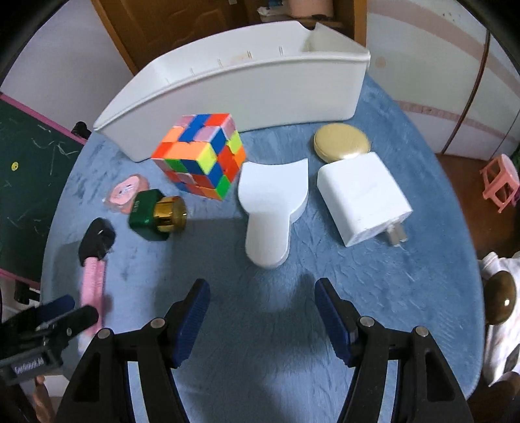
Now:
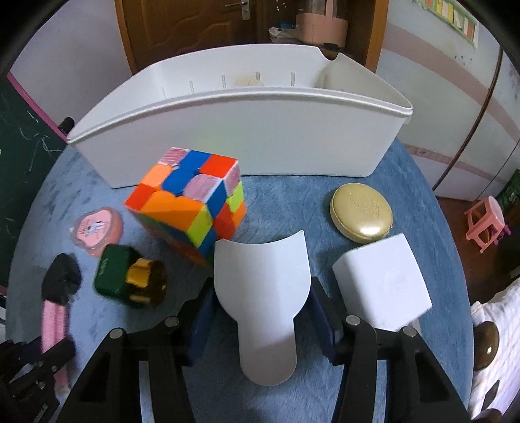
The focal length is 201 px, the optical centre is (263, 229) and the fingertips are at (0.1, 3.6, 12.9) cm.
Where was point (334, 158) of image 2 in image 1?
[313, 106]
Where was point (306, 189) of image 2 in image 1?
[294, 134]
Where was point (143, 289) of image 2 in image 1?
[168, 218]
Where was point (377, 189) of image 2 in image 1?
[357, 126]
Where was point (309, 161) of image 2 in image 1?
[293, 111]
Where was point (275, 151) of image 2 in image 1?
[263, 107]
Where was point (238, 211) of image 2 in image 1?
[238, 154]
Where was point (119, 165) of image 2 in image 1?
[141, 141]
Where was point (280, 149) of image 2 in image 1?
[267, 104]
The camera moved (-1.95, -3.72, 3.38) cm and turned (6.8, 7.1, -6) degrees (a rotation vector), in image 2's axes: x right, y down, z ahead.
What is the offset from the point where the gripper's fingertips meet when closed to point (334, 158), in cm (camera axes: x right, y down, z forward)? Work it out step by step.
Same point in image 1: (313, 106)
Lens distortion: too large to triangulate
Estimated depth ~ 14.7 cm
Right of the camera ~ 5.7 cm
Down from the camera ~ -5.7 cm
From the fingertips = (right, down, depth) - fingertips = (5.7, -5.7, 14.7) - (0.1, 3.6, 12.9) = (5.6, -9.3, 1.8) cm
Between the fingers? no
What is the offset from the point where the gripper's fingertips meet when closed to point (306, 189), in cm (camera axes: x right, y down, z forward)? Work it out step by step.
Same point in image 1: (294, 134)
Lens distortion: too large to triangulate
Estimated depth ~ 16.2 cm
Right of the camera ~ 3.6 cm
Down from the camera ~ -3.3 cm
From the fingertips = (right, down, depth) - fingertips = (3.6, -3.3, 16.2) - (0.1, 3.6, 12.9) = (3.5, -6.9, 3.3) cm
Between the fingers? no
